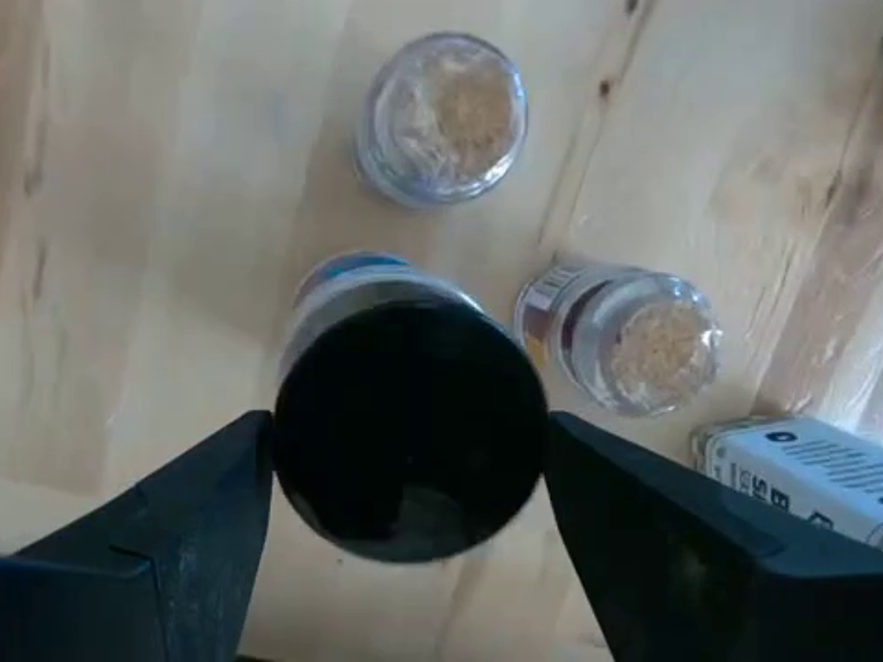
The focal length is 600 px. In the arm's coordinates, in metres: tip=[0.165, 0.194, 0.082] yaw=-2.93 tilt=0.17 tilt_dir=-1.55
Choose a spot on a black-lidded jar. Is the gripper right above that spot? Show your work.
Black-lidded jar: pixel (411, 429)
Where the gripper would land: (412, 436)
Gap right in the picture ≈ -0.002 m
Gap up in the picture ≈ 0.006 m
Picture right, in the arm's axes = (cos(yaw), sin(yaw)) = (cos(-2.93), sin(-2.93)) = (-0.978, -0.210)
Picture up, in the arm's axes = (-sin(yaw), cos(yaw)) = (0.210, -0.978)
Move = gap right * picture right + gap up * picture up = -0.002 * (-0.978, -0.210) + 0.006 * (0.210, -0.978) = (0.003, -0.005) m
Goal = tip + move = (0.165, 0.194) + (0.003, -0.005) = (0.168, 0.189) m
Distance to move = sqrt(0.003^2 + (-0.005)^2) = 0.006 m
Lined up (within 0.02 m)? 0.006 < 0.02, so yes
